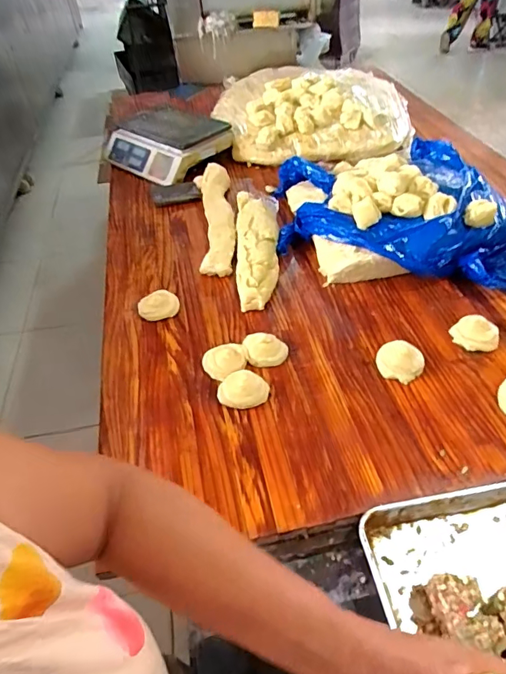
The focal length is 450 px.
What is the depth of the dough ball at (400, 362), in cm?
82.8
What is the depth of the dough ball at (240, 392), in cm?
80.3
